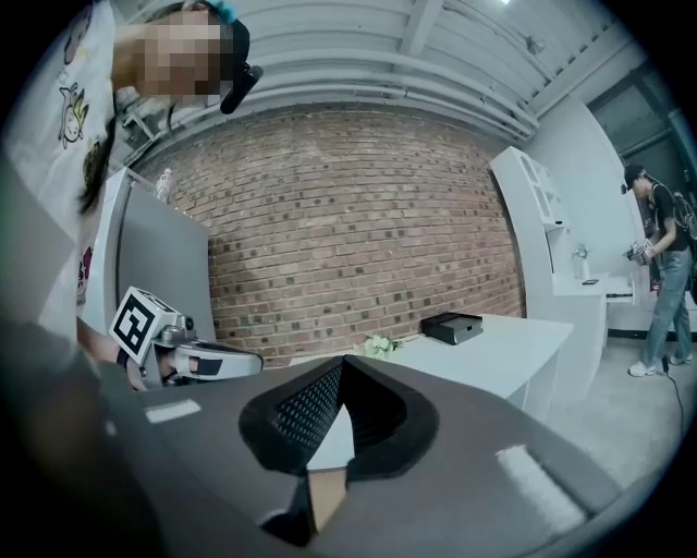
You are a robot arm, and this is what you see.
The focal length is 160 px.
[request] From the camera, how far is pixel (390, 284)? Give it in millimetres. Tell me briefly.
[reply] About 863mm from the camera.
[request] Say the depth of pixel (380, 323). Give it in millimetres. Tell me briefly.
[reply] 844mm from the camera.
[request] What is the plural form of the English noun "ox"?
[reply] The plural form of "ox" is "oxen".
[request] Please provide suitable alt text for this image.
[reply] Fisheye view from a gripper in a room with a brick wall, white furniture and two people.
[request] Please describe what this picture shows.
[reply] A wide-angle view from a gripper shows a room with a brick wall, a white table holding a black box, a person leaning in at the left with a marker cube near the hand, and another person standing at the right.
